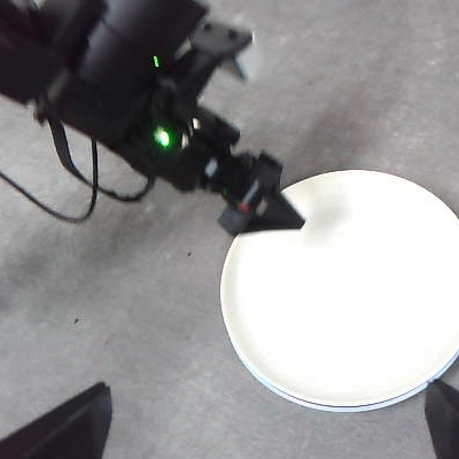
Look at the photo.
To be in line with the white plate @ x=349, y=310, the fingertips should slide seven centimetres right.
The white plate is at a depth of forty-two centimetres.
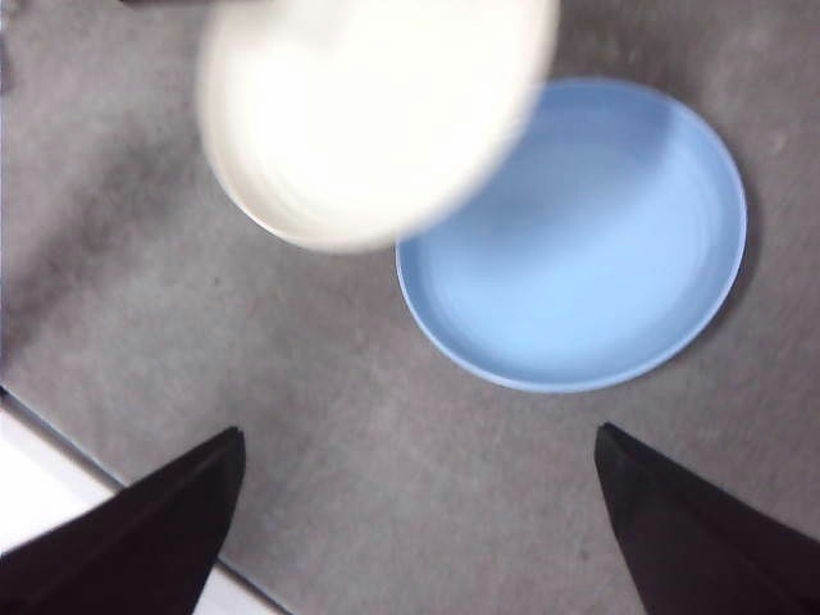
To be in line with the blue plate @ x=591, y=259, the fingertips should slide ten centimetres right.
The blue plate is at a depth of thirty-five centimetres.
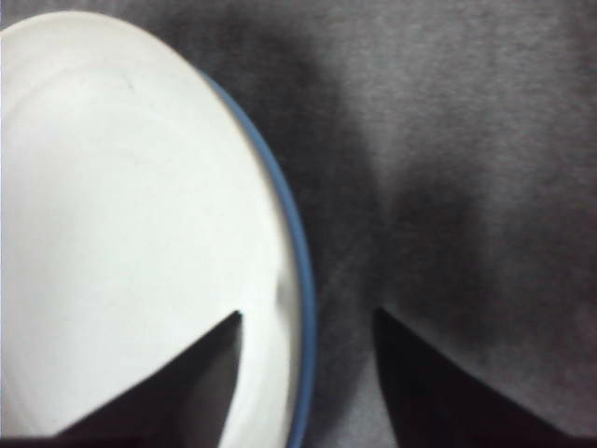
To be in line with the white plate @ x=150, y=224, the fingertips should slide six centimetres left.
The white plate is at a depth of sixteen centimetres.
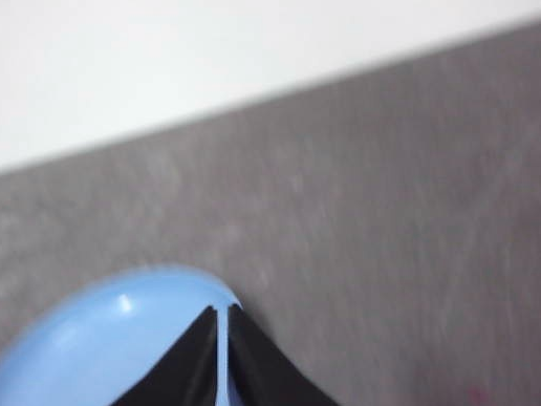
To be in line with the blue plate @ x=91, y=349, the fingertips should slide ten centimetres left.
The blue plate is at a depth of thirty-six centimetres.
